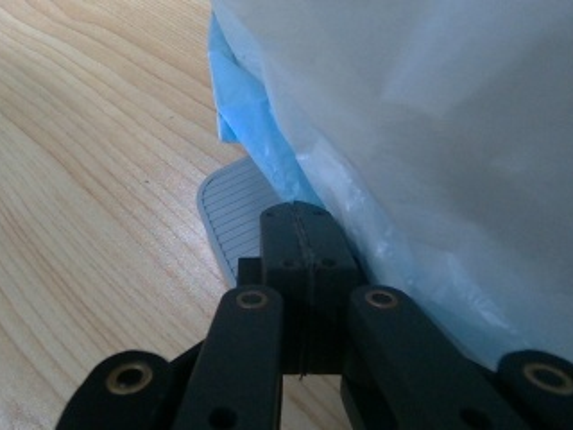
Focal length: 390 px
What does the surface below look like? It is a light brown surface with a wood-grain pattern.
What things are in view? A white and blue plastic bag, a grey ribbed pedal-like piece, a black gripper
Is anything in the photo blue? Yes, part of the thin plastic is blue.
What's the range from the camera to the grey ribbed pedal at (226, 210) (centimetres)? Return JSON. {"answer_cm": 12}
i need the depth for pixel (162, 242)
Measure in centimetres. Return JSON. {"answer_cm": 13}
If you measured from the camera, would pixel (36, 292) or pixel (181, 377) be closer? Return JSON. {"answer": "pixel (181, 377)"}
